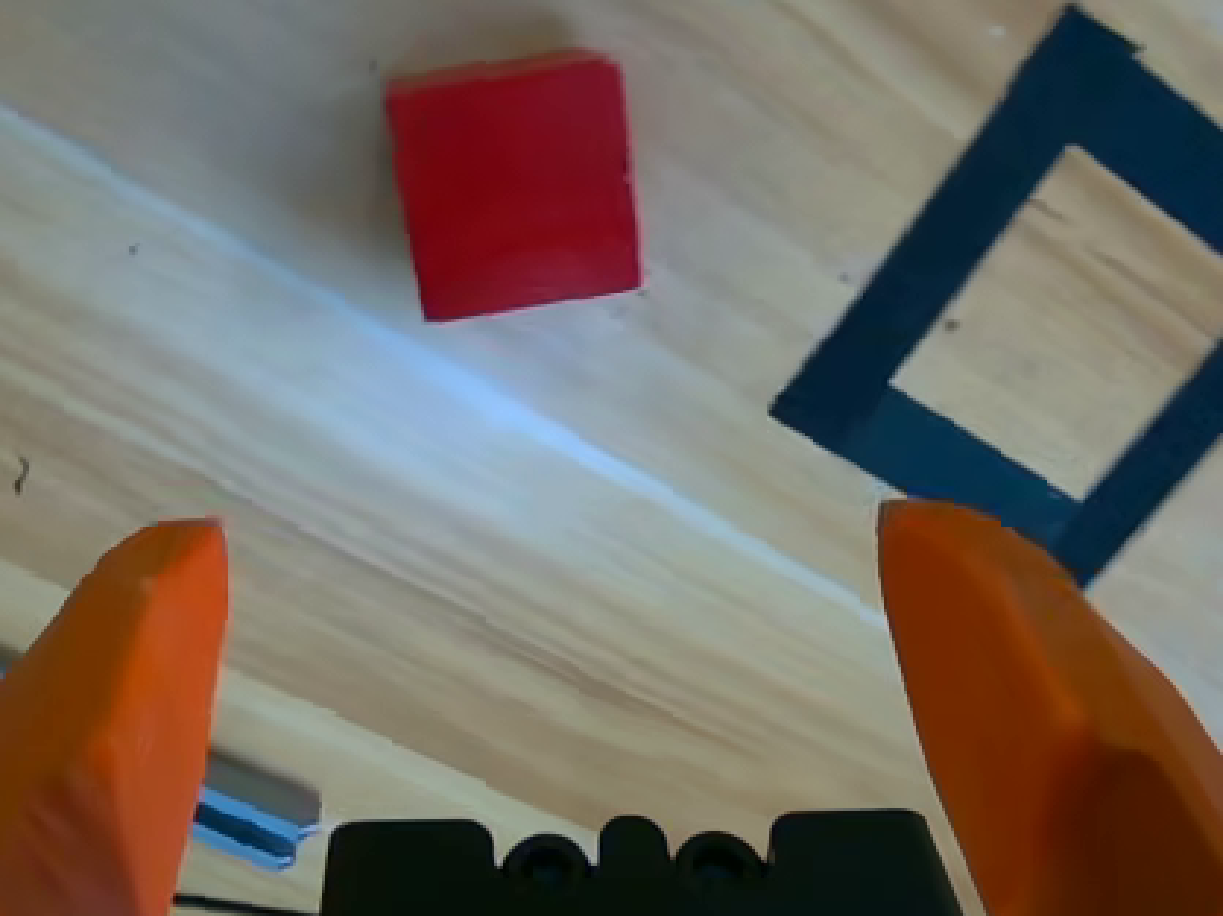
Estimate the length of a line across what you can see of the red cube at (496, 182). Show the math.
Real size ≈ 4.1 cm
Edges: (398, 199), (632, 160)
Apparent size = √((632 - 398)² + (199 - 160)²) = 237 px
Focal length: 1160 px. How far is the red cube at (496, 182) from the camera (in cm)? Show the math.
Distance = focal length · real size / apparent size = 1160 · 4.1 / 237 = 20.1 cm
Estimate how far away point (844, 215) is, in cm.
24.5
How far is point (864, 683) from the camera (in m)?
0.295
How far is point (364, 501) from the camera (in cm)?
26.2
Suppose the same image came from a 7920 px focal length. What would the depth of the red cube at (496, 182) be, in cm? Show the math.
Distance = focal length · real size / apparent size = 7920 · 4.1 / 237 = 137.0 cm
